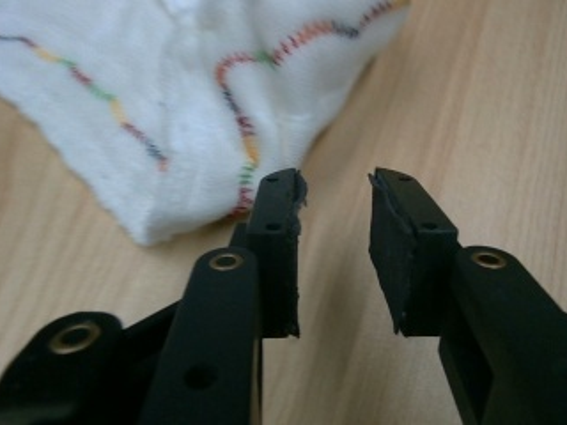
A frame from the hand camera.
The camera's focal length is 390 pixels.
1. How far back from the lens is pixel 518,50? Give it in millimetres. Roughly is fine. Answer in JSON.
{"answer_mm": 155}
2. I'd like the distance from the camera to pixel 96,84. Give it in millimetres. Roughly is fine. Answer in JSON.
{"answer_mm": 171}
3. Depth of pixel 268,206 from the viewer? Give it in millimetres. Roughly is fine. Answer in JSON.
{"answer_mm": 85}
4. From this vantage point, how far off is pixel 130,186? Give it in millimetres. Roughly is fine. Answer in JSON.
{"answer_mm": 150}
5. Distance, pixel 268,206 to pixel 96,84? Give it in millimetres. Roughly is fine. Answer in JSON.
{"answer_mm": 127}
6. How far back from pixel 479,404 is pixel 351,50 along the optical axis? Give it in millimetres. Roughly is fine. Answer in JSON.
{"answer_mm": 71}
